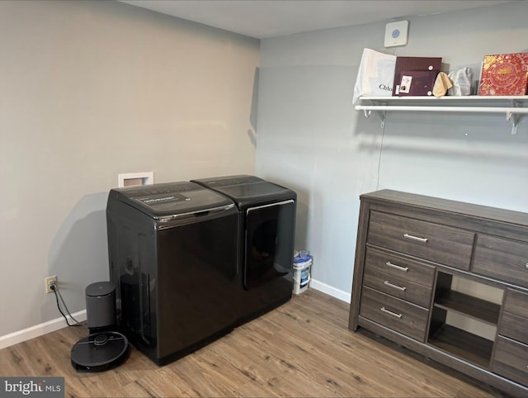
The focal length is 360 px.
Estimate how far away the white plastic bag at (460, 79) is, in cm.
219.1
